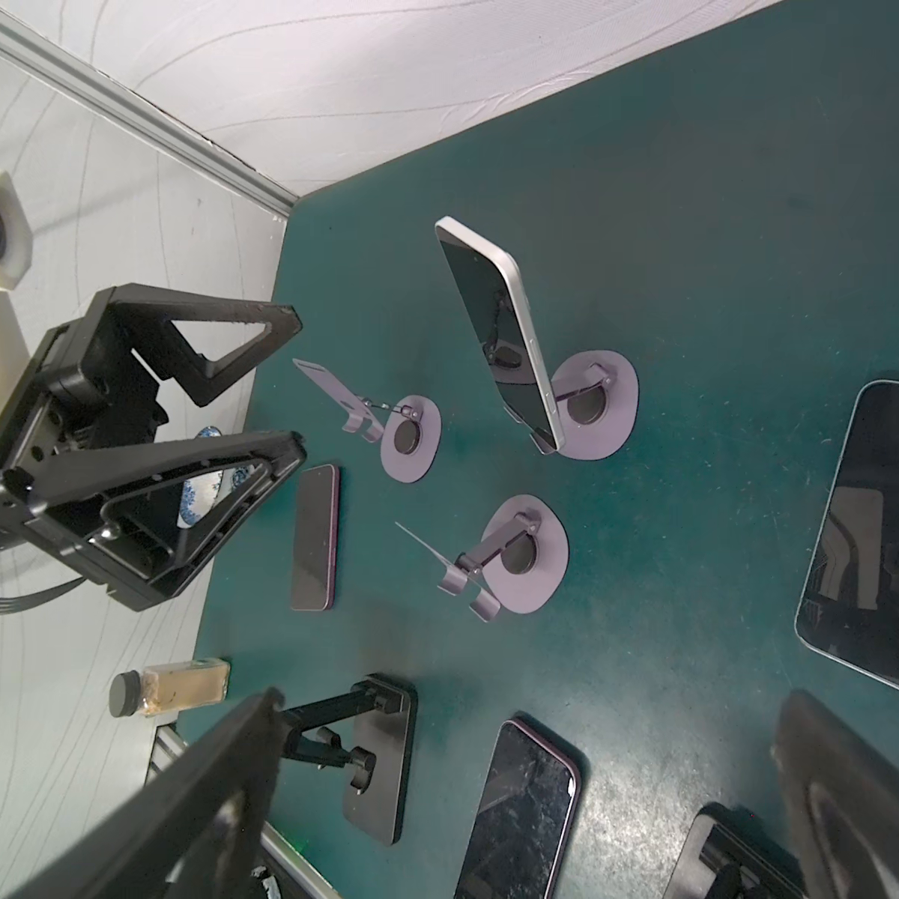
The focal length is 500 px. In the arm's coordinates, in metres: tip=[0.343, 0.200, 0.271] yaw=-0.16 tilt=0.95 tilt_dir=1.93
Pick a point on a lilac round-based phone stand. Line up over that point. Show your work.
Lilac round-based phone stand: at (530, 588)
Going straight down, the gripper lands at: (776, 650)
Error right in the image ≈ -0.173 m
Error up in the image ≈ 0.037 m
Image right, in the arm's axes = (cos(yaw), sin(yaw)) = (cos(-0.16), sin(-0.16)) = (0.987, -0.159)
Image up, in the arm's axes = (-sin(yaw), cos(yaw)) = (0.159, 0.987)
Move = error right × image right + error up × image up = -0.173 × (0.987, -0.159) + 0.037 × (0.159, 0.987) = (-0.165, 0.064) m
Target = tip + move = (0.343, 0.200) + (-0.165, 0.064) = (0.178, 0.264) m
Distance to move = √((-0.165)² + 0.064²) = 0.177 m
Already lined up (within 0.02 m)? 0.177 ≥ 0.02, so no
